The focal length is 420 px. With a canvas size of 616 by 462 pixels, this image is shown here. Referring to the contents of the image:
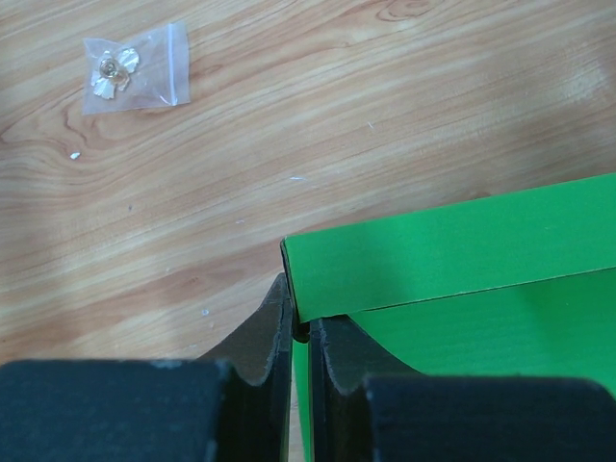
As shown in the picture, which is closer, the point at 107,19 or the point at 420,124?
the point at 420,124

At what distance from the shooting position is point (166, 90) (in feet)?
0.66

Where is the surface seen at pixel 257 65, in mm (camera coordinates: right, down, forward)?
(-25, -81, 203)

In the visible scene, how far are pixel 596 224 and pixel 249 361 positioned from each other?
85mm

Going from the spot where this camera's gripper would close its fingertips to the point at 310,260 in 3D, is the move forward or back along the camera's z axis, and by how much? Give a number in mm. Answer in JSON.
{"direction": "back", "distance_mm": 44}

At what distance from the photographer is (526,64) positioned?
183 millimetres

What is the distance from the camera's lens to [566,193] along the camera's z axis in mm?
101

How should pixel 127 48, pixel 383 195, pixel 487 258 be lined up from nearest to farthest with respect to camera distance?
pixel 487 258
pixel 383 195
pixel 127 48

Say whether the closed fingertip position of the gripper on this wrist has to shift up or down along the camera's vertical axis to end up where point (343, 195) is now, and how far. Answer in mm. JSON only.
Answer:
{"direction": "up", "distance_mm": 35}

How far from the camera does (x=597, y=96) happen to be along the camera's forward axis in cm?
17.7

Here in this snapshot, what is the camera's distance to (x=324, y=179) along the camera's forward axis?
0.19 metres

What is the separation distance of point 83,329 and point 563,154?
0.23m

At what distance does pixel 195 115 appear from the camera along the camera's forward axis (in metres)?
0.20

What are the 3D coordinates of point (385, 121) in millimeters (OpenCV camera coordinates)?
(35, -50, 190)

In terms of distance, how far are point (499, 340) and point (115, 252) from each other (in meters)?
0.18

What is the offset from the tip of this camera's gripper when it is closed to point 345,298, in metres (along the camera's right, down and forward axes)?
(0.011, -0.002, -0.048)

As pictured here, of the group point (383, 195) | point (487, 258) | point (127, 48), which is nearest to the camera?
point (487, 258)

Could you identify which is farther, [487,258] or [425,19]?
[425,19]

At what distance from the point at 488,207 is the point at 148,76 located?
0.17 m

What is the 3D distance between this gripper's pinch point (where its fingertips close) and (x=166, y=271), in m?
0.08

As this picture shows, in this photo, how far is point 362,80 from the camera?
19.4cm

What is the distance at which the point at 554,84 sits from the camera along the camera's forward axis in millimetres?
180

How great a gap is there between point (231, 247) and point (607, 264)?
14.4 cm

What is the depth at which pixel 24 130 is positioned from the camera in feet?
0.72

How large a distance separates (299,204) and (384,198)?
3.8 cm

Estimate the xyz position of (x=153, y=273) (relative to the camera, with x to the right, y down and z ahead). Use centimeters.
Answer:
(-7.4, 2.1, 19.8)

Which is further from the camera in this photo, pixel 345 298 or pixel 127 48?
pixel 127 48
